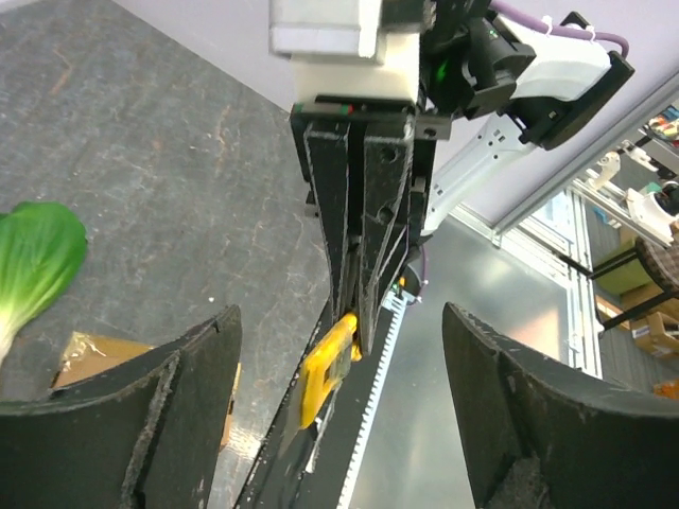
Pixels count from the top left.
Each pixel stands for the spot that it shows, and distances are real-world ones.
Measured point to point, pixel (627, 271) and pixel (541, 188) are 197 cm apart.
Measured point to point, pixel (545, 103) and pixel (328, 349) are 44 cm apart.
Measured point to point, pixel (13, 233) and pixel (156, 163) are 26 cm apart.
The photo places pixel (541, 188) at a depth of 86 cm.
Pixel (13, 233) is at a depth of 44 cm.
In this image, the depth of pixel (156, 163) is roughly 66 cm.
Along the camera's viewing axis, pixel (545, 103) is 47 cm out.
